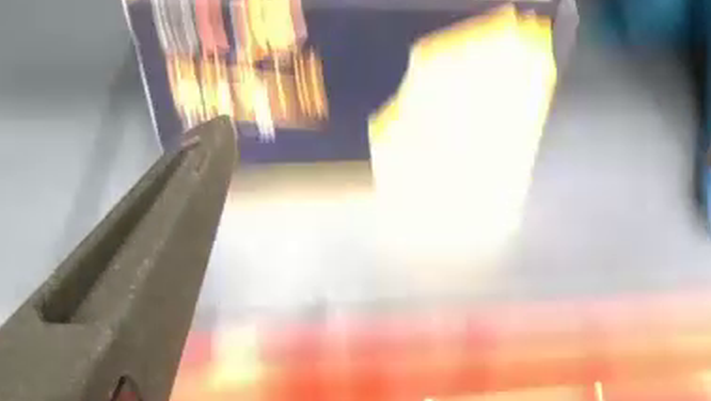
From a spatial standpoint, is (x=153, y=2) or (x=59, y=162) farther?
(x=59, y=162)

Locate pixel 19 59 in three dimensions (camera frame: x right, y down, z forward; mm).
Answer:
(-178, -77, 348)

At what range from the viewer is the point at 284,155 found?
0.280 m

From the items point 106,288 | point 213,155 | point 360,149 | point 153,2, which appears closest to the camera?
point 106,288

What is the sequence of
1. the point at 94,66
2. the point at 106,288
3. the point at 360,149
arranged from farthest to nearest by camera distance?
the point at 94,66
the point at 360,149
the point at 106,288

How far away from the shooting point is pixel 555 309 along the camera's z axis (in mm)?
245

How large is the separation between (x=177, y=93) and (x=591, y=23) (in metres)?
0.278

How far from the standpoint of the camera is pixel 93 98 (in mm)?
328

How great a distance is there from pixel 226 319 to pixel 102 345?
0.553 feet

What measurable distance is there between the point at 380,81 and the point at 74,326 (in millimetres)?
192

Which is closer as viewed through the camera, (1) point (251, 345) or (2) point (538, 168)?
(1) point (251, 345)

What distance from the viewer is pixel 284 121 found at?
0.875ft

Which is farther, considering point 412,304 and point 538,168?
point 538,168

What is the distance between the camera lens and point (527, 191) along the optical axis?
0.289 m

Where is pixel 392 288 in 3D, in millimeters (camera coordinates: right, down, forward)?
(16, 35, 252)

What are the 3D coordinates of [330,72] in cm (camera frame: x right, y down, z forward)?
(-1.0, -5.2, 25.0)

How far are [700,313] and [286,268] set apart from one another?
0.566ft

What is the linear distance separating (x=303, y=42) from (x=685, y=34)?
256 millimetres

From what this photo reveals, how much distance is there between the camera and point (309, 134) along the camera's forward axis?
0.894 ft

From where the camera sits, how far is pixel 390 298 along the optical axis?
0.249 m

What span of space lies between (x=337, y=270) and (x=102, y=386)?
18.3cm

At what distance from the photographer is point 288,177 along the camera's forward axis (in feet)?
0.950

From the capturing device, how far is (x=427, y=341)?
23.7 cm
